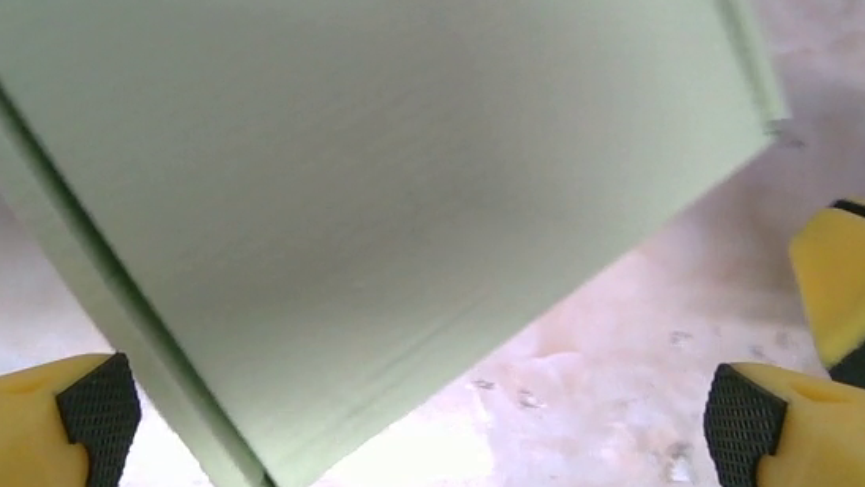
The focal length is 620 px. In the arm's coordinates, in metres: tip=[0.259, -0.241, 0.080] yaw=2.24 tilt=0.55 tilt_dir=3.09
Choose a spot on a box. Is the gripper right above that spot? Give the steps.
Box: at (320, 130)
Where the gripper would land: (370, 339)
Gap right in the picture ≈ -0.009 m
Gap up in the picture ≈ 0.039 m
Picture right, in the arm's axes = (cos(yaw), sin(yaw)) = (cos(2.24), sin(2.24)) = (-0.620, 0.784)
Picture up, in the arm's axes = (-sin(yaw), cos(yaw)) = (-0.784, -0.620)
Move = gap right × picture right + gap up × picture up = -0.009 × (-0.620, 0.784) + 0.039 × (-0.784, -0.620) = (-0.025, -0.031) m
Target = tip + move = (0.259, -0.241) + (-0.025, -0.031) = (0.234, -0.272) m
Distance to move = √((-0.025)² + (-0.031)²) = 0.040 m
Lined up (within 0.02 m)? 0.040 ≥ 0.02, so no
